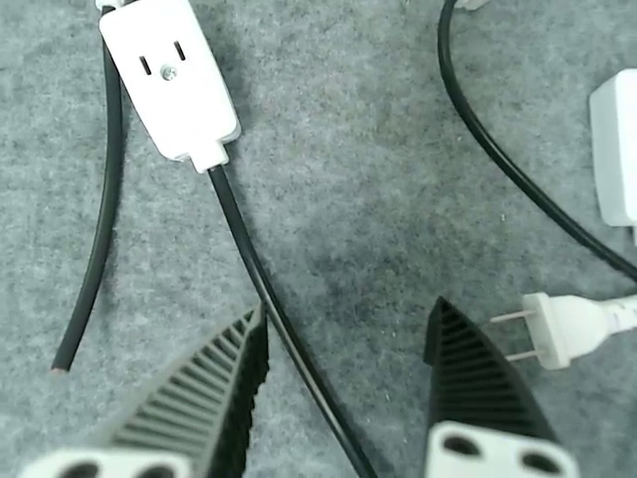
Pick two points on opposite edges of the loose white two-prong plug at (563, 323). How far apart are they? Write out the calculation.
Real size ≈ 2.2 cm
Edges: (562, 368), (564, 296)
Size in pixels = √((564 - 562)² + (368 - 296)²) = 72 px
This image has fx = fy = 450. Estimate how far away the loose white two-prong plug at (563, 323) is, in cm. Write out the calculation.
Depth = focal length · real size / size in pixels = 450 · 2.2 / 72 = 13.8 cm
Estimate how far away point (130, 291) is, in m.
0.159
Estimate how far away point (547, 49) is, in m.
0.166
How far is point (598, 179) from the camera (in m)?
0.157
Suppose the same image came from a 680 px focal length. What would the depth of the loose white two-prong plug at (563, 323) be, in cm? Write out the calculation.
Depth = focal length · real size / size in pixels = 680 · 2.2 / 72 = 20.8 cm
